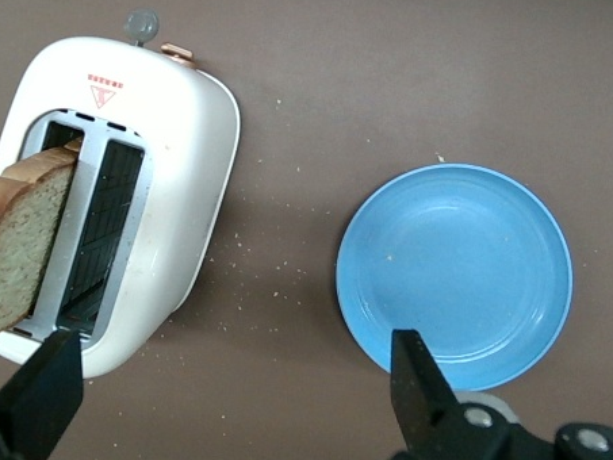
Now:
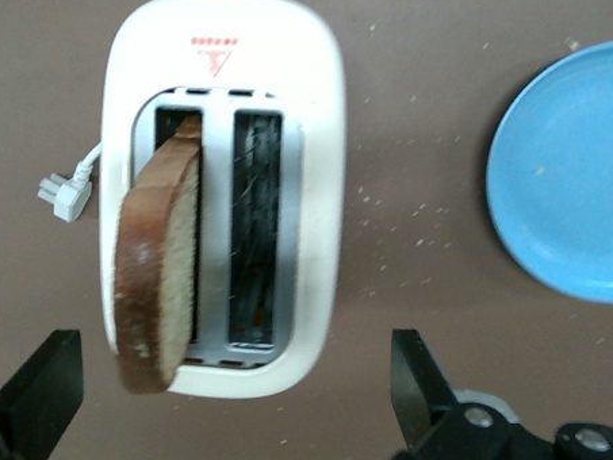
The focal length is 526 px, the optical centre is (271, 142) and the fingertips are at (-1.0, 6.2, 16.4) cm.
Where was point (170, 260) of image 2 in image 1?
[9, 238]
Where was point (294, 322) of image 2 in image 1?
[111, 319]
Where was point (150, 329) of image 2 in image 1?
out of view
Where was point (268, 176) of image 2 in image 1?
[125, 197]
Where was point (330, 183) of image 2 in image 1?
[167, 214]
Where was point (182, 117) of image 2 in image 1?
[77, 133]
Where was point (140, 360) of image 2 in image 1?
out of view
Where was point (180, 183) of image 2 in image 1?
[38, 182]
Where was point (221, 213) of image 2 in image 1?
[78, 217]
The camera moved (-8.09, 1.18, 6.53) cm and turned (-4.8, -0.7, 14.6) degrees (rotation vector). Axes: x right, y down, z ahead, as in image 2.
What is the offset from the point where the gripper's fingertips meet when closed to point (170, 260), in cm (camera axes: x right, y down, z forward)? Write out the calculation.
Match in image 1: (9, 238)
Lens distortion: small
With the camera's turn undone = (9, 238) rotated by (4.8, 0.7, -14.6) degrees = (48, 254)
Shift in x = 48 - 170 = -122 px
Pixels from centre = 48 - 271 = -223 px
Depth = (focal length * move right - pixels from centre * move ahead) / shift = (526 * (-8.09) - (-223) * 6.53) / (-122) = (-4255.34 - (-1456.19)) / (-122) = -2799.15 / (-122) = 22.9 cm
Right of the camera = (x - centre x) * depth / focal length = (170 - 271) * 22.9 / 526 = -4.4 cm
Down from the camera = (y - centre y) * depth / focal length = (260 - 142) * 22.9 / 526 = 5.1 cm
From the fingertips = (right, down, depth) - fingertips = (-4.4, 5.1, 22.9) - (-1.0, 6.2, 16.4) = (-3.4, -1.1, 6.5) cm
Between the fingers? no
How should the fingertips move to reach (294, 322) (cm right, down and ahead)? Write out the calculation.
Match in image 1: (111, 319)
Lens distortion: small
With the camera's turn undone = (111, 319) rotated by (4.8, 0.7, -14.6) degrees = (165, 304)
Shift in x = 165 - 294 = -129 px
Pixels from centre = 165 - 271 = -106 px
Depth = (focal length * move right - pixels from centre * move ahead) / shift = (526 * (-8.09) - (-106) * 6.53) / (-129) = (-4255.34 - (-692.18)) / (-129) = -3563.16 / (-129) = 27.6 cm
Right of the camera = (x - centre x) * depth / focal length = (294 - 271) * 27.6 / 526 = 1.2 cm
Down from the camera = (y - centre y) * depth / focal length = (322 - 142) * 27.6 / 526 = 9.4 cm
From the fingertips = (right, down, depth) - fingertips = (1.2, 9.4, 27.6) - (-1.0, 6.2, 16.4) = (2.2, 3.2, 11.2) cm
Between the fingers? no
